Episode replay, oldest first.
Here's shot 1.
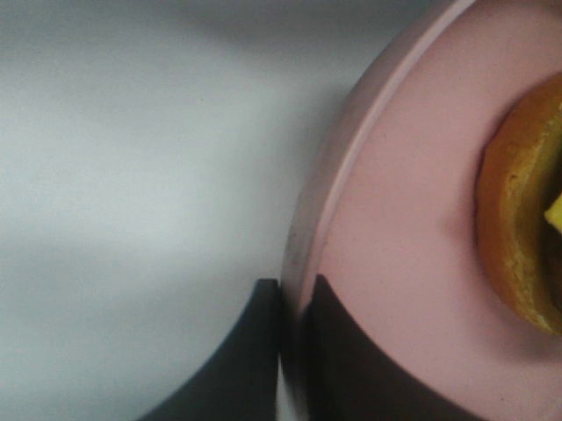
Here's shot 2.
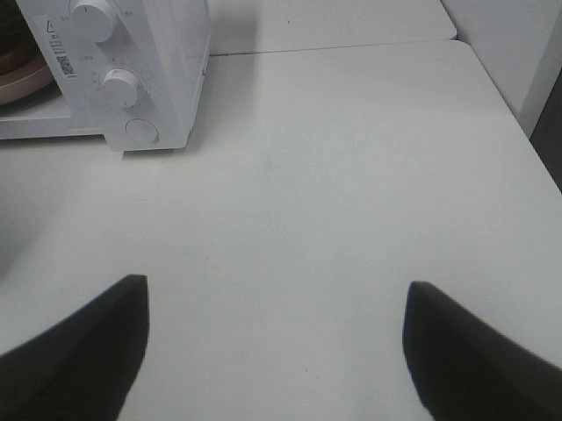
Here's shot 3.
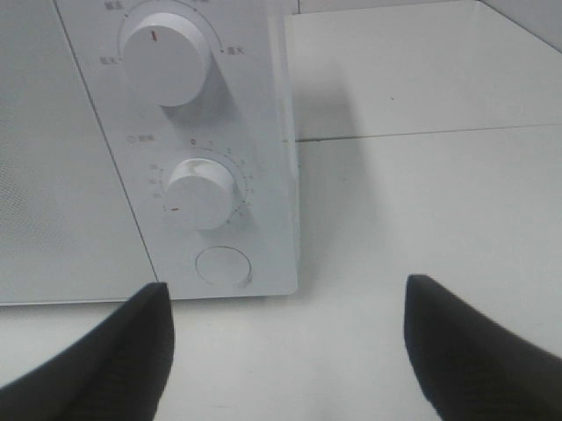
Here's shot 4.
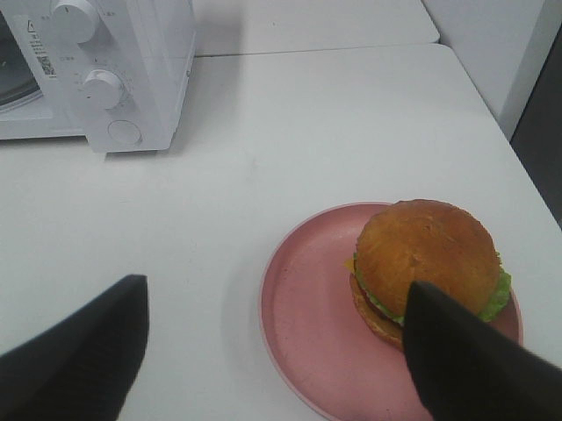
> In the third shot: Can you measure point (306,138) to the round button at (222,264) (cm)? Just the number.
27.3
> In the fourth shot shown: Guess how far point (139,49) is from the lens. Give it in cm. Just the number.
43.5
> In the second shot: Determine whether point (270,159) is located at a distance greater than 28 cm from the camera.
Yes
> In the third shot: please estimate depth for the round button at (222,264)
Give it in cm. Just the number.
28.1
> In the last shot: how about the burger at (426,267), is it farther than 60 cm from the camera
No
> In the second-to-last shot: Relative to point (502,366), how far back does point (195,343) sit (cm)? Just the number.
20.9
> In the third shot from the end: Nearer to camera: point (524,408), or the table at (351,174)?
point (524,408)
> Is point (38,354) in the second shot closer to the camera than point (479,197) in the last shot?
Yes
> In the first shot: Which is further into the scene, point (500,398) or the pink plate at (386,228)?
point (500,398)
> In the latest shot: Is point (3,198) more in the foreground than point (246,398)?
No
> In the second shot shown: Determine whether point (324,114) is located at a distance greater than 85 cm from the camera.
No
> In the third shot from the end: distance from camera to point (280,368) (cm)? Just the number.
34.5
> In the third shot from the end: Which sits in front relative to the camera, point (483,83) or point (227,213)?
point (227,213)
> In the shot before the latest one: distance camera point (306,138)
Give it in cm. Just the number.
52.0
